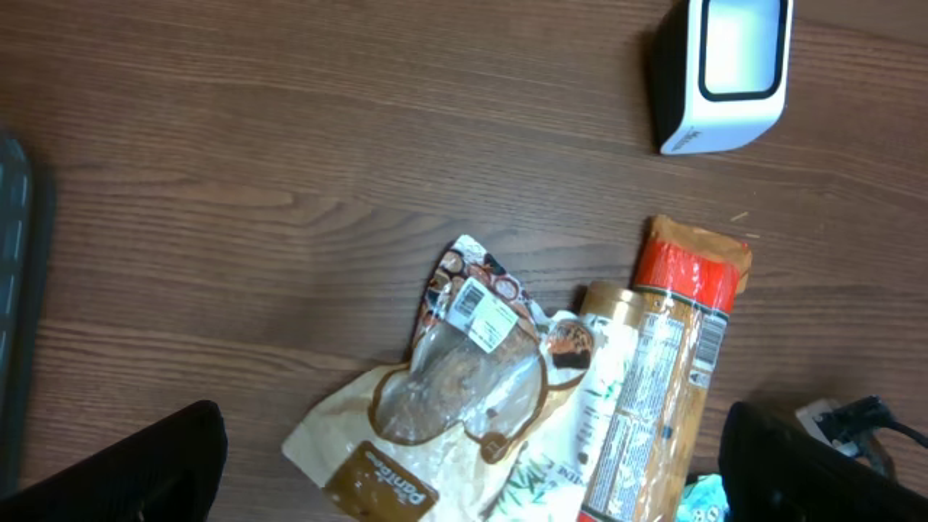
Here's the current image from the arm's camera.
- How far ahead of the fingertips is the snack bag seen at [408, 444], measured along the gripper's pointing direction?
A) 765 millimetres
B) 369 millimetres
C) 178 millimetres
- C) 178 millimetres
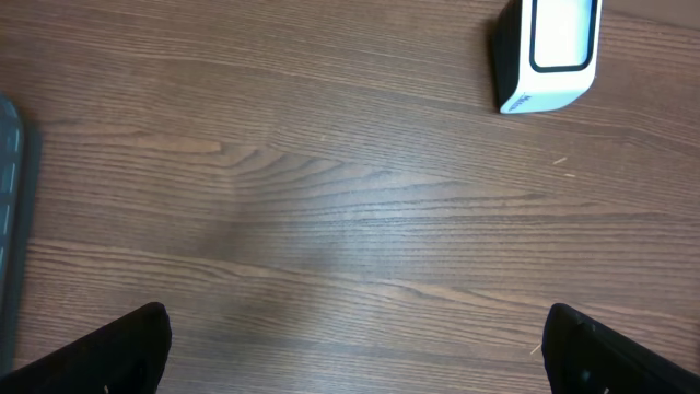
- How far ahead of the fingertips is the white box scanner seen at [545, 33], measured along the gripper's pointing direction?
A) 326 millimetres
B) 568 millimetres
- A) 326 millimetres
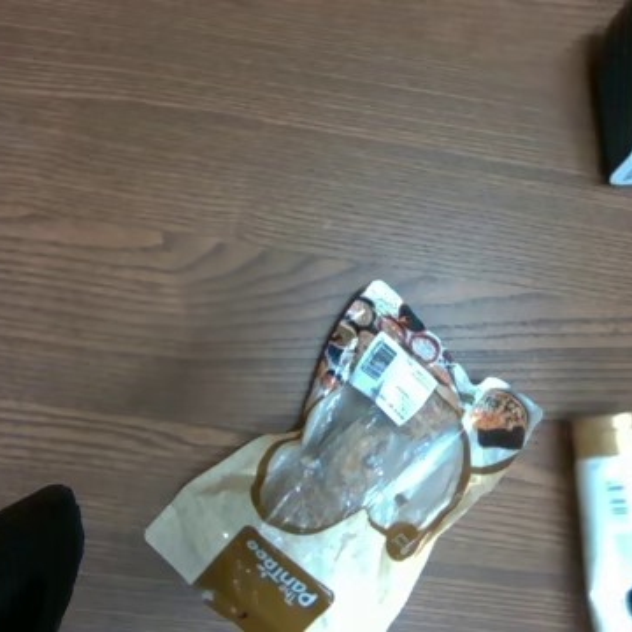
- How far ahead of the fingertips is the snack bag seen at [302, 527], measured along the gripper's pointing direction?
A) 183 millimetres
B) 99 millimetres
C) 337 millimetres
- A) 183 millimetres
